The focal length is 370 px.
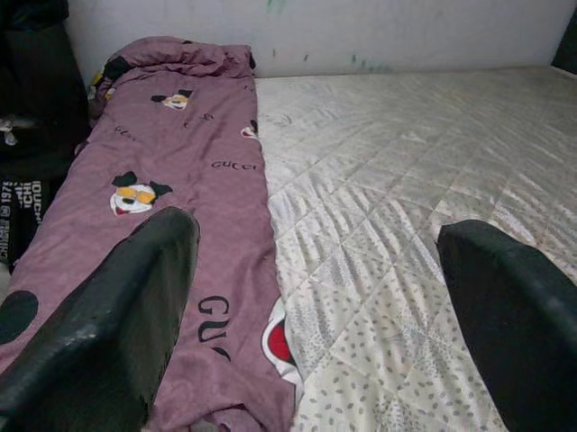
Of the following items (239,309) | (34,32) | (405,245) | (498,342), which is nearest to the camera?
(498,342)

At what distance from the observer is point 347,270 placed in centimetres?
60.7

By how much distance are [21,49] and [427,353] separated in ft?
3.758

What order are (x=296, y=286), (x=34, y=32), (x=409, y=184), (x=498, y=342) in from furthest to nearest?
(x=34, y=32), (x=409, y=184), (x=296, y=286), (x=498, y=342)

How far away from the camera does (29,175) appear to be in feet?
3.261

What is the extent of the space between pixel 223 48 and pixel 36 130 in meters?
0.622

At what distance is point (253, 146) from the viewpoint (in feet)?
2.911

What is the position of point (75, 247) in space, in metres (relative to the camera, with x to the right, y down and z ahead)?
(-0.365, 0.060, 0.620)

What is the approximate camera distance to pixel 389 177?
0.831 m

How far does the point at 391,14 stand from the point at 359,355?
1.288 metres

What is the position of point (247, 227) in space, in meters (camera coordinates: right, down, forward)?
(-0.075, 0.027, 0.650)

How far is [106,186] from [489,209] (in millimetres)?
791

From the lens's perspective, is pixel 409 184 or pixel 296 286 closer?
pixel 296 286

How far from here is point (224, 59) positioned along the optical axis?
1219 millimetres

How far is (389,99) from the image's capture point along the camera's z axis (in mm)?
1220

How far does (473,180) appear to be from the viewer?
0.825 metres

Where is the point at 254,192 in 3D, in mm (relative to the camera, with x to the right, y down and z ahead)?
(-72, -41, 746)

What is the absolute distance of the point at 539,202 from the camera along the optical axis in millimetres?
763

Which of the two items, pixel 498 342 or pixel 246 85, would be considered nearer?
pixel 498 342

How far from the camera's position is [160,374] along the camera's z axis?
77mm

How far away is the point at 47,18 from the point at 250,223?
77.8 cm

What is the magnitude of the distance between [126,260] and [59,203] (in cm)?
79.0

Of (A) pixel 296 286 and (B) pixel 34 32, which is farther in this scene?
(B) pixel 34 32
